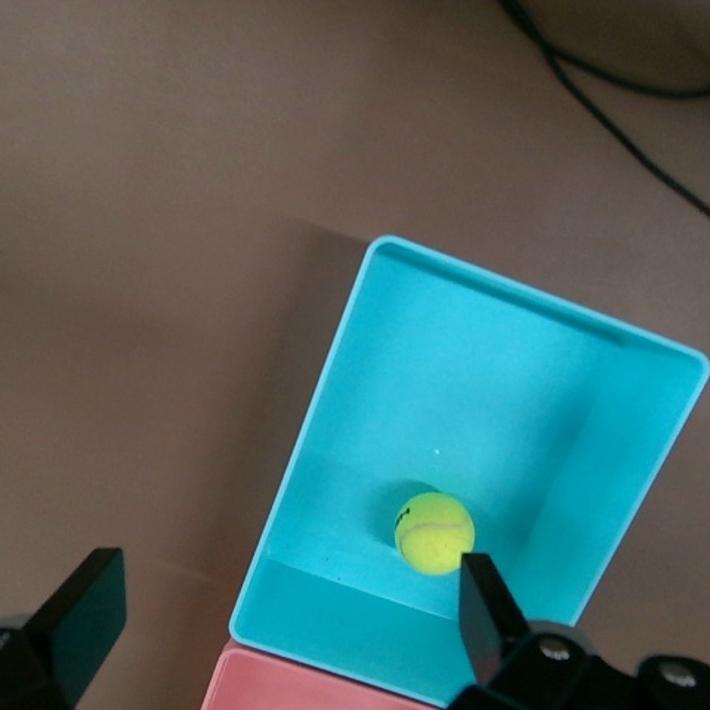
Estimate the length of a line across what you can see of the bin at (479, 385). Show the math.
Actual span ~ 25.9 cm
Edges: (301, 433), (615, 551)
Span in pixels = sqrt((615 - 301)**2 + (551 - 433)**2) = 335 px
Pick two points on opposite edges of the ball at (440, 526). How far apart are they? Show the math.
Actual span ~ 6.5 cm
Edges: (406, 561), (462, 505)
Span in pixels = sqrt((462 - 406)**2 + (561 - 505)**2) = 79 px
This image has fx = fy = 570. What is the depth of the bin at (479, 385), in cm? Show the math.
Distance = focal length * actual span / span in pixels = 570 * 25.9 / 335 = 44.1 cm
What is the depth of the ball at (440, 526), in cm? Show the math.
Distance = focal length * actual span / span in pixels = 570 * 6.5 / 79 = 46.9 cm
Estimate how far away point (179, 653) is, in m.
0.554
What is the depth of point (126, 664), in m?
0.558
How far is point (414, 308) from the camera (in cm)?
47.1
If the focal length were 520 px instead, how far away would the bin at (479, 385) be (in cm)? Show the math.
Distance = focal length * actual span / span in pixels = 520 * 25.9 / 335 = 40.2 cm
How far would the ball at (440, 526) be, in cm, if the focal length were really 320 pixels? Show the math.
Distance = focal length * actual span / span in pixels = 320 * 6.5 / 79 = 26.3 cm
